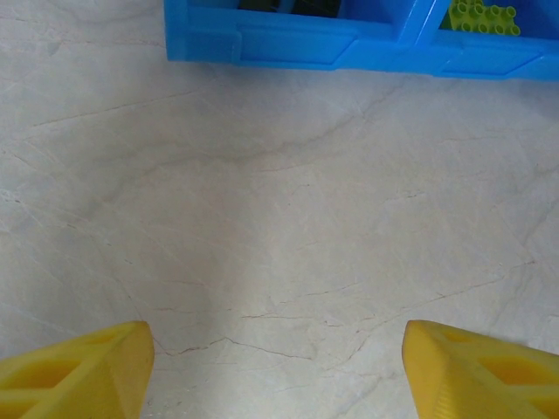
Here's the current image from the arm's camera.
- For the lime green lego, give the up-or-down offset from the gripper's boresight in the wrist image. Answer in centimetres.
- Looking through the wrist camera, the vertical separation between the gripper's forward line and the lime green lego is 9.3 centimetres up.
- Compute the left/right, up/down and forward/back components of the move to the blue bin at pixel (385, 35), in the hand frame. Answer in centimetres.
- Your fingertips get to the blue bin if you move the hand 6.9 centimetres to the right, 7.8 centimetres up and 17.1 centimetres forward.
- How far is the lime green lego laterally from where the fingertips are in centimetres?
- The left-right offset of the lime green lego with respect to the end effector is 14.8 centimetres to the right.
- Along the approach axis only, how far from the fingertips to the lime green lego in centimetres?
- Looking down the gripper's axis, the fingertips are behind the lime green lego by 23.3 centimetres.
